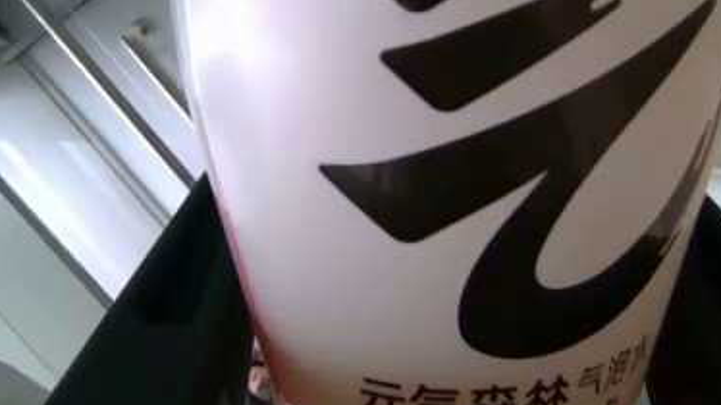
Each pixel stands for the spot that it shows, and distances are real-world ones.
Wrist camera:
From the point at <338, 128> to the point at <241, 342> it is 43 mm.
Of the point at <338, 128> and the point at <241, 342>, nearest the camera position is the point at <338, 128>.
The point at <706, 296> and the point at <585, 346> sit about 22 mm from each other.
